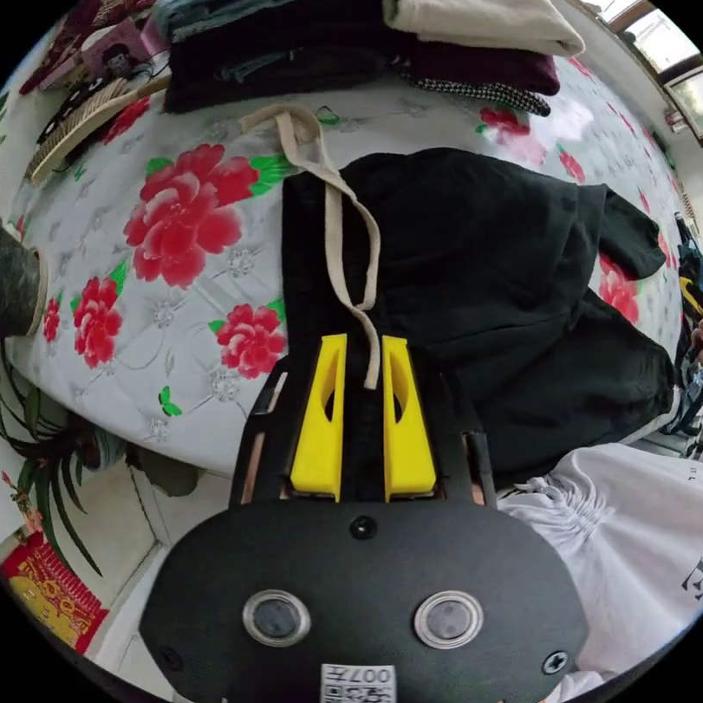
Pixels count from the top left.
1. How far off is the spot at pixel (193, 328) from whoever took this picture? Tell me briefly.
I'd estimate 248 mm.
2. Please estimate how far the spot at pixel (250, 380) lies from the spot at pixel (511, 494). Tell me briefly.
375 mm
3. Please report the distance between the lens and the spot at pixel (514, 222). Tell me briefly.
Roughly 217 mm from the viewpoint.
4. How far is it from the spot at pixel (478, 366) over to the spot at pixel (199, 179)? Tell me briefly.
Just about 415 mm.
